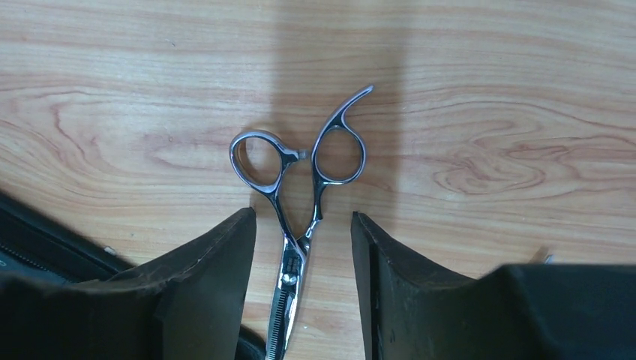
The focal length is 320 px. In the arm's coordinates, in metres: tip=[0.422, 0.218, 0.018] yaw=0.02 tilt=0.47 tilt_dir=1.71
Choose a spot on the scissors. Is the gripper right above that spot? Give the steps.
Scissors: at (297, 245)
Spot straight below the gripper: (302, 214)
Offset right in the image: about -0.003 m
Offset up in the image: about -0.017 m
Image right, in the arm's axes = (cos(yaw), sin(yaw)) = (cos(0.02), sin(0.02)) = (1.000, 0.020)
Image up, in the arm's axes = (-sin(yaw), cos(yaw)) = (-0.020, 1.000)
Move = offset right * image right + offset up * image up = -0.003 * (1.000, 0.020) + (-0.017) * (-0.020, 1.000) = (-0.003, -0.017) m
New position = tip + move = (0.422, 0.218) + (-0.003, -0.017) = (0.419, 0.201) m
Length of the move = sqrt((-0.003)^2 + (-0.017)^2) = 0.017 m
Lined up (within 0.02 m)? 0.017 < 0.02, so yes
